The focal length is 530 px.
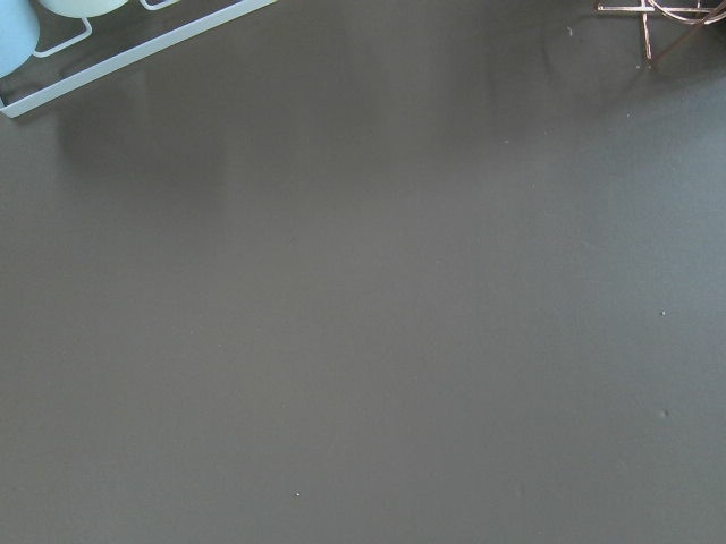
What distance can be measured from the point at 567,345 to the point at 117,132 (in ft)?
1.199

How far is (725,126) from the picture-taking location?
1.348 ft

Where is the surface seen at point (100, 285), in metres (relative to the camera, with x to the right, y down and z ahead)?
(-0.188, 0.007, 0.376)

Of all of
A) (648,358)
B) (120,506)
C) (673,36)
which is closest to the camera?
(120,506)

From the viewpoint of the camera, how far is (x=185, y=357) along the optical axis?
0.375 m

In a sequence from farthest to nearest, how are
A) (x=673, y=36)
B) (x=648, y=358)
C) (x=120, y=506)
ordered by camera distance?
1. (x=673, y=36)
2. (x=648, y=358)
3. (x=120, y=506)

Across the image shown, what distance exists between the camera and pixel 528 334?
0.386 m

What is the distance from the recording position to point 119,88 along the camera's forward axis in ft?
1.280

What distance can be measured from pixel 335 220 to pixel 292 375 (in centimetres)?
11.7

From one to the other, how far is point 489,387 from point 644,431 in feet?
0.388

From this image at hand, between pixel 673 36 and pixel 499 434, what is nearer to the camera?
pixel 499 434

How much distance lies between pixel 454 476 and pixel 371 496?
6.0 cm

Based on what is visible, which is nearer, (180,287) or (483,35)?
(180,287)

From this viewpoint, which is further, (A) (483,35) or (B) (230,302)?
(A) (483,35)

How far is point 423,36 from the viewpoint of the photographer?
0.406 m

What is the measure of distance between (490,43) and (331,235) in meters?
0.194

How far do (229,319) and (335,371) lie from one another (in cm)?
8.4

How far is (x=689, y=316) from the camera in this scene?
1.291 feet

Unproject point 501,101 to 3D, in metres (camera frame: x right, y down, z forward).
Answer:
(0.106, -0.133, 0.404)

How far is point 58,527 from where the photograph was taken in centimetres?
35.9

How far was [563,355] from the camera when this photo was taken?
0.385 m

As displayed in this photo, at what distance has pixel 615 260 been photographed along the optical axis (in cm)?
39.6

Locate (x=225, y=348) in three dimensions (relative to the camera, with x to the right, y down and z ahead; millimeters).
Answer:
(-99, 52, 377)
